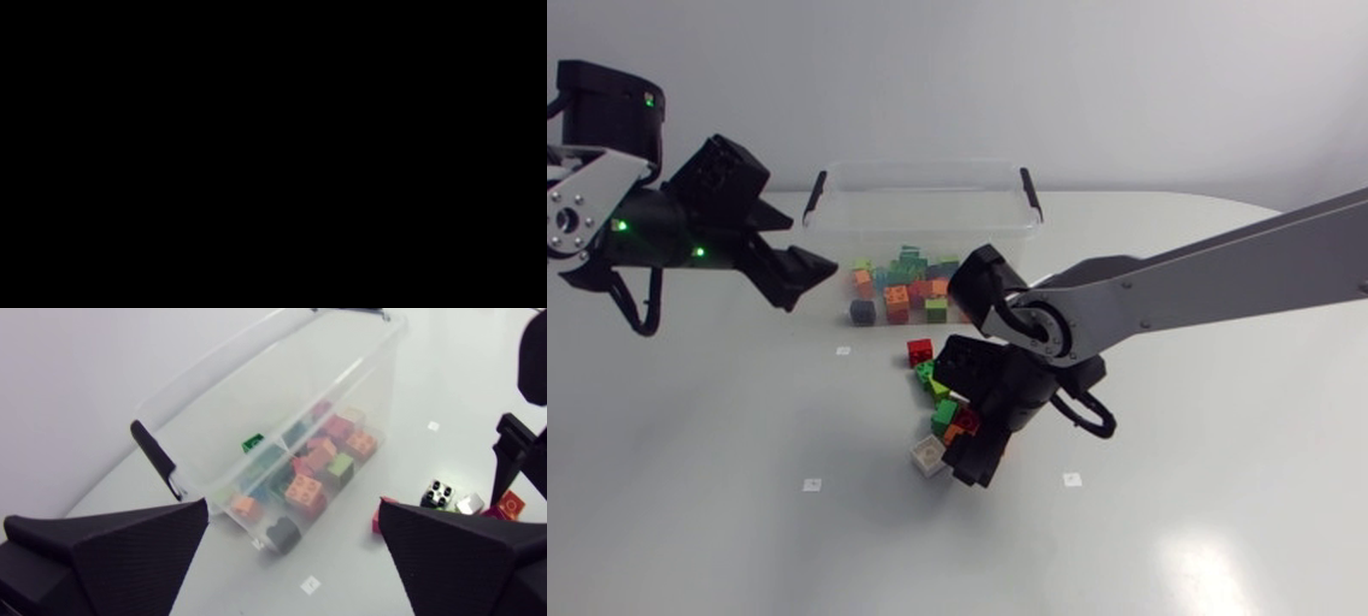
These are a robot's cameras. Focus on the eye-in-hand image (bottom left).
- Between the loose bricks near (449, 496) and the container near (281, 374), how much farther out is the latter, in m?
- 0.113 metres
- Give me the depth of the surface at (164, 566). Give it in m.
- 0.073 metres
- For this image, is the camera closer to the surface at (151, 587) or not, when compared with the surface at (87, 316)?
- yes
- how far is it the loose bricks near (449, 496) to the surface at (151, 587)
Give it in m.
- 0.304 metres
- What distance separates the surface at (70, 435) from the camera, in m?
- 0.443 metres
- So how far away from us is the surface at (310, 338) in this picture, in m?
- 0.366 metres
- Give the depth of the surface at (367, 461) relative to the camera. Give it in m.
- 0.350 metres
- i need the depth for the surface at (210, 562)
Give it in m.
- 0.330 metres
